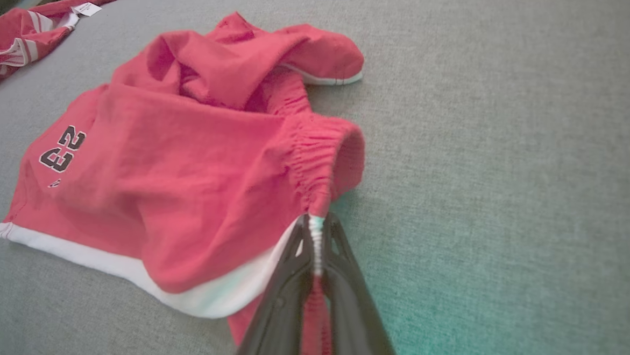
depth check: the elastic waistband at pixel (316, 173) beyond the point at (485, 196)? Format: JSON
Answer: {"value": false}
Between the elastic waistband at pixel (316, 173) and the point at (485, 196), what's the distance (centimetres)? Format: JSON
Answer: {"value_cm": 8.5}
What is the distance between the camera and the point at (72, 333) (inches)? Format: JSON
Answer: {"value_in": 5.9}
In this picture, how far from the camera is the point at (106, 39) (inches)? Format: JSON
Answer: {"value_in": 12.5}
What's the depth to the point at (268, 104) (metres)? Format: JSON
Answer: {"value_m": 0.151}
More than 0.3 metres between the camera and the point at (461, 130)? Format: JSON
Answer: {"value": false}
